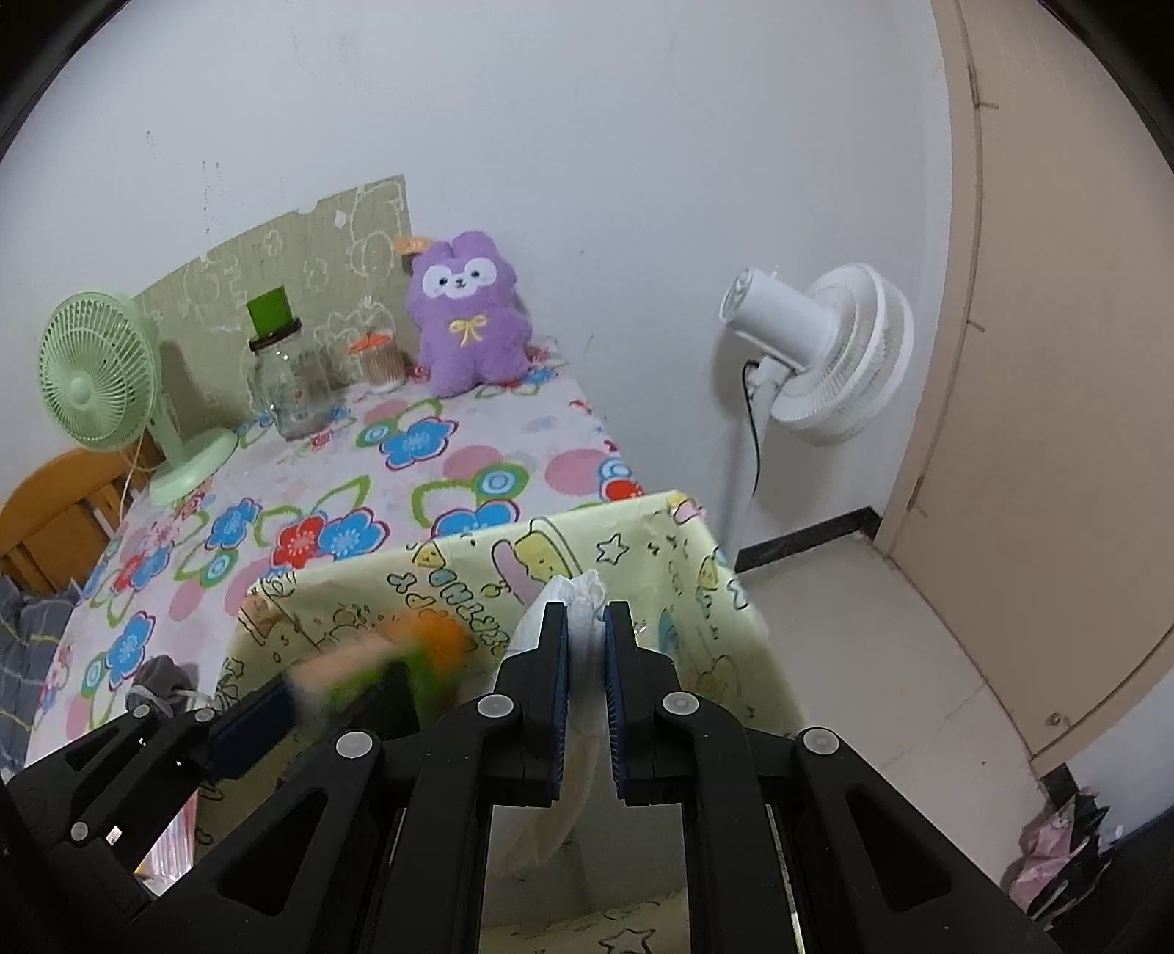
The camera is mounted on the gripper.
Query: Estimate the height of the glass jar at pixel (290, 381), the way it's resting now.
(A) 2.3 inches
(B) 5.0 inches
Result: (B)
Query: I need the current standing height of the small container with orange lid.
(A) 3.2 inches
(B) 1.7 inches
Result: (A)
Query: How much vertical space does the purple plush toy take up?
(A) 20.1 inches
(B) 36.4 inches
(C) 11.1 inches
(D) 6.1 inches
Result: (D)
